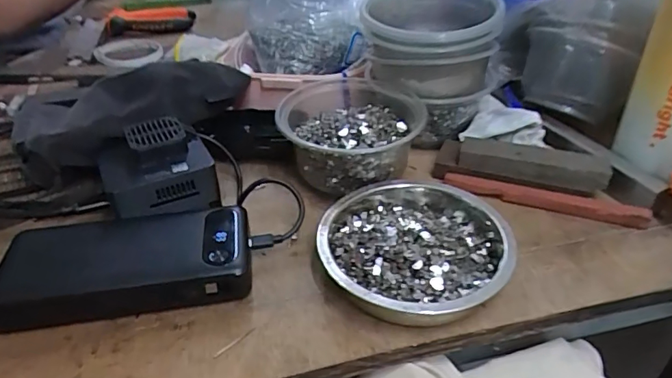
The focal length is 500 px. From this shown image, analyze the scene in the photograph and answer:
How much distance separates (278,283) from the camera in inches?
13.17

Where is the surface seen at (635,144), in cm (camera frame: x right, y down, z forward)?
(23.2, -3.5, 39.0)

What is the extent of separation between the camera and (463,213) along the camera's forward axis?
368 millimetres

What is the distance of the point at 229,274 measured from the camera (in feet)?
1.02

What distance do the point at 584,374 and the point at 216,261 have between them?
23.7cm

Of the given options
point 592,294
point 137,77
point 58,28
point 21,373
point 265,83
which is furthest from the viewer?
point 58,28

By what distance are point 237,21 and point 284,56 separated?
325mm

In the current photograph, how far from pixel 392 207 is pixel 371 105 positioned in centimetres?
10.0

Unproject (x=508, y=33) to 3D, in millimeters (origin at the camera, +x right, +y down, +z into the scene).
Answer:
(165, -150, 483)

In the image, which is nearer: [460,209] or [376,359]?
[376,359]

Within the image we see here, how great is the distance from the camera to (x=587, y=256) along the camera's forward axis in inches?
13.56

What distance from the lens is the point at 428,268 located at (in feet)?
0.98

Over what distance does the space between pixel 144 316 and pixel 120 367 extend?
0.116 feet

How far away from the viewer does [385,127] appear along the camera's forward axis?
402mm

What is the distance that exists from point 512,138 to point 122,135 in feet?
1.02

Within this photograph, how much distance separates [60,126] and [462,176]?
32.1cm

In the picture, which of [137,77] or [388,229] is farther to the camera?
[137,77]

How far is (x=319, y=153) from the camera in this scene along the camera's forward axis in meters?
0.37

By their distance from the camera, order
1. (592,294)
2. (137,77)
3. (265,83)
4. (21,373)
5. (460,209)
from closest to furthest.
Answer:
(21,373), (592,294), (460,209), (137,77), (265,83)

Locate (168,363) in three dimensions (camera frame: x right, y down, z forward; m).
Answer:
(-0.095, 0.099, 0.286)

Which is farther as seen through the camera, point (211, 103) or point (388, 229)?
point (211, 103)

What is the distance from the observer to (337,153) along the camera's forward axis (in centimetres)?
35.8

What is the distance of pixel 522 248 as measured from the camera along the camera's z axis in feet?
1.15
